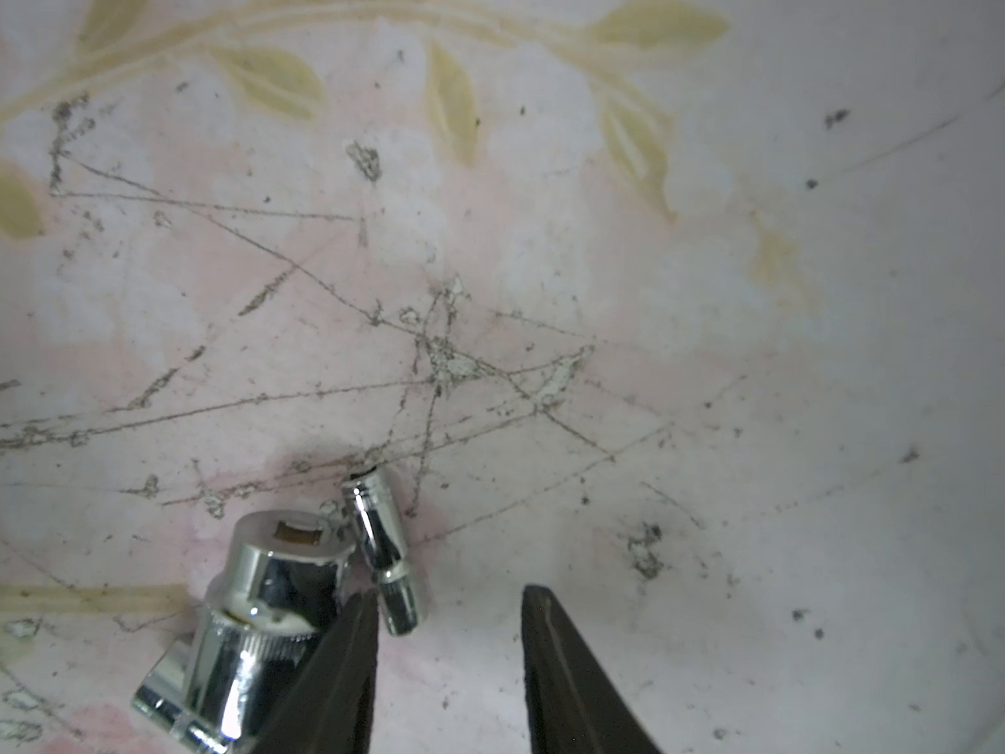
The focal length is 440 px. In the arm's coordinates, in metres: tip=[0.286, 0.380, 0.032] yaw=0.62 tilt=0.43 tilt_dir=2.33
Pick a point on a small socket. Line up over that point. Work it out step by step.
Small socket: at (385, 558)
Going straight down, the gripper lands at: (452, 575)
Offset right in the picture ≈ -0.016 m
Offset up in the picture ≈ 0.007 m
Picture right, in the arm's axes = (cos(yaw), sin(yaw)) = (cos(0.62), sin(0.62)) = (0.814, 0.581)
Picture up, in the arm's axes = (-sin(yaw), cos(yaw)) = (-0.581, 0.814)
Move = offset right × picture right + offset up × picture up = -0.016 × (0.814, 0.581) + 0.007 × (-0.581, 0.814) = (-0.017, -0.004) m
Goal = tip + move = (0.286, 0.380) + (-0.017, -0.004) = (0.269, 0.376) m
Length of the move = √((-0.017)² + (-0.004)²) = 0.017 m
Lined up to begin with (within 0.02 m)? 0.017 < 0.02, so yes
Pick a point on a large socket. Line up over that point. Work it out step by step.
Large socket: at (262, 611)
Going straight down, the gripper lands at: (452, 575)
Offset right in the picture ≈ -0.040 m
Offset up in the picture ≈ 0.001 m
Picture right, in the arm's axes = (cos(yaw), sin(yaw)) = (cos(0.62), sin(0.62)) = (0.814, 0.581)
Picture up, in the arm's axes = (-sin(yaw), cos(yaw)) = (-0.581, 0.814)
Move = offset right × picture right + offset up × picture up = -0.040 × (0.814, 0.581) + 0.001 × (-0.581, 0.814) = (-0.033, -0.022) m
Goal = tip + move = (0.286, 0.380) + (-0.033, -0.022) = (0.253, 0.358) m
Length of the move = √((-0.033)² + (-0.022)²) = 0.040 m
Lined up to begin with (within 0.02 m)? 0.040 ≥ 0.02, so no
